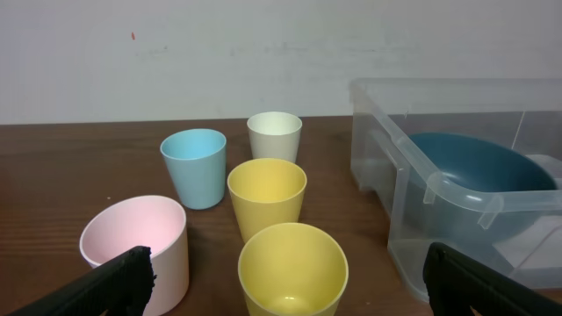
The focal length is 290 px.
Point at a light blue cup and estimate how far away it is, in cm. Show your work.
Position in the image: (194, 148)
Edge pixels: (193, 129), (193, 208)
Size in pixels = 208 - 129 = 79 px
True size ~ 9.9 cm
Depth = focal length * true size / size in pixels = 290 * 9.9 / 79 = 36.3 cm
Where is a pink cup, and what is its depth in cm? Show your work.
Position in the image: (143, 220)
Edge pixels: (107, 209), (187, 283)
Size in pixels = sqrt((187 - 107)**2 + (283 - 209)**2) = 109 px
True size ~ 9.5 cm
Depth = focal length * true size / size in pixels = 290 * 9.5 / 109 = 25.3 cm
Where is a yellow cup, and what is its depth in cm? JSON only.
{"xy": [266, 181], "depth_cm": 31.8}
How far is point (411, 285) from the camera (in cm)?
26.0
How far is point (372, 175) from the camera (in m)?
0.368
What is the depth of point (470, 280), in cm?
6.7
